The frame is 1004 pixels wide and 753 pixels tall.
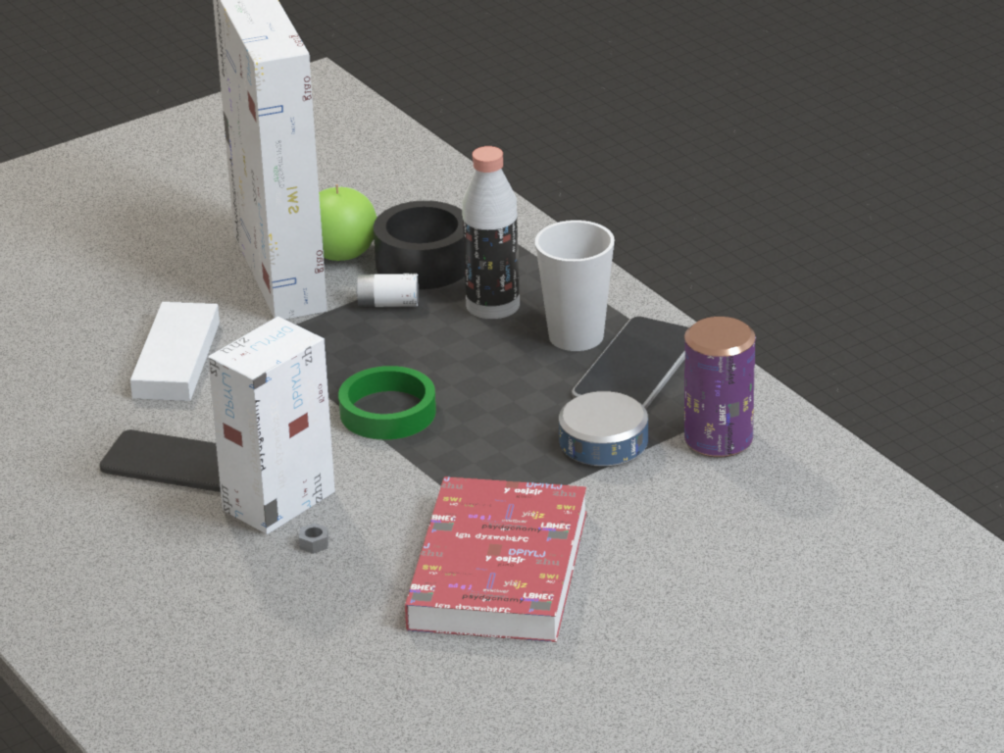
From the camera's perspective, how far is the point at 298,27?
5.186 meters

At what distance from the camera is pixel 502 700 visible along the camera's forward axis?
8.644 feet

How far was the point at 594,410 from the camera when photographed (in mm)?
2939

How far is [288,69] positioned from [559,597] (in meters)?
0.634

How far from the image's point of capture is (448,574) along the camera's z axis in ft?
8.986

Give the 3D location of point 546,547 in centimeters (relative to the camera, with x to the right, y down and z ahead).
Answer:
(4.0, 15.4, 276.8)

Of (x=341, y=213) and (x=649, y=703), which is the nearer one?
(x=649, y=703)

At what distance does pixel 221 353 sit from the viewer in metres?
2.788

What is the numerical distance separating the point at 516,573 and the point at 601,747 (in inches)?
8.67

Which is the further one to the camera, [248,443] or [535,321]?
[535,321]

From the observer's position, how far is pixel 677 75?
5.006m

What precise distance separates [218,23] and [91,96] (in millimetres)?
1895

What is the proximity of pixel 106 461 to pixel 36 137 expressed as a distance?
2.037 meters

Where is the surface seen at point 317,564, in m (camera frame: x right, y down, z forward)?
(-0.169, 0.171, 2.806)

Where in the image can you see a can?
[603,428]

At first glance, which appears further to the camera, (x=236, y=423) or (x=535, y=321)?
(x=535, y=321)

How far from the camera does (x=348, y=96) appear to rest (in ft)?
11.682

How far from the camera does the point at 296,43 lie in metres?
3.023
